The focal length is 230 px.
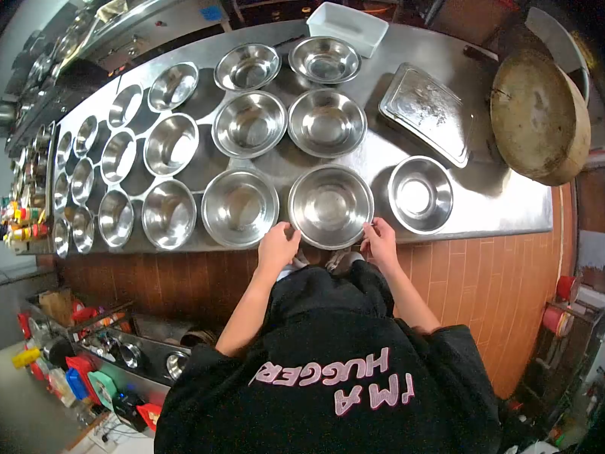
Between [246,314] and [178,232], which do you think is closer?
[246,314]

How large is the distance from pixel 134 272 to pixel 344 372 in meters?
1.780

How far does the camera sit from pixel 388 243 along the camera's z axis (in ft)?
1.562

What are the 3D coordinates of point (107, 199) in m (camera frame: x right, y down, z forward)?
(-0.657, -0.106, 0.577)

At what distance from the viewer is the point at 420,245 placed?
1.332 m

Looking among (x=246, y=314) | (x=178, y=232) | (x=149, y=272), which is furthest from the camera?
(x=149, y=272)

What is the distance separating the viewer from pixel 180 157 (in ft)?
1.938

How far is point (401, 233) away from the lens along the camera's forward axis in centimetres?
60.7

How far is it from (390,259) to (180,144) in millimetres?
646

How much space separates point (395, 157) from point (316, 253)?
95.0 centimetres

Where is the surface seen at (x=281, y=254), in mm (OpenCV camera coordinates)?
(-41, 53, 455)

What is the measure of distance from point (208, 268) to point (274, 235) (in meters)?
1.140

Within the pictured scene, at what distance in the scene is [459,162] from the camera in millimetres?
510

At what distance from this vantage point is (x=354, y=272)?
588 millimetres

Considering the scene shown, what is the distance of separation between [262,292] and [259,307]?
0.031m

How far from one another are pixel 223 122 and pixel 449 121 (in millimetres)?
624

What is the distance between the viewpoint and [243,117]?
0.574m

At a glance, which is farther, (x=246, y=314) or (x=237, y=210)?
(x=237, y=210)

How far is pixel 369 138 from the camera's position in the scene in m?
0.585

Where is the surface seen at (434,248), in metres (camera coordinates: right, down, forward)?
(0.863, 0.125, 1.336)

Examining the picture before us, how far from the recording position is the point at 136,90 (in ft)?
1.778

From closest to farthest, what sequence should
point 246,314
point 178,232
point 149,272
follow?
point 246,314 → point 178,232 → point 149,272

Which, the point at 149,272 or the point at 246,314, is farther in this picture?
the point at 149,272
